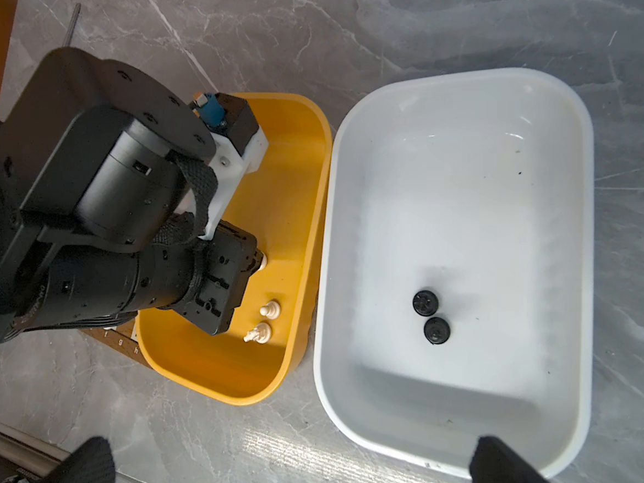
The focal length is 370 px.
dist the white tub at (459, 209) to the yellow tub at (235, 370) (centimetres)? 23.9
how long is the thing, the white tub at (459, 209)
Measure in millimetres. 244
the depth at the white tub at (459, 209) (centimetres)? 30.4
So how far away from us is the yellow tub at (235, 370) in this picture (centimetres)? 34.8
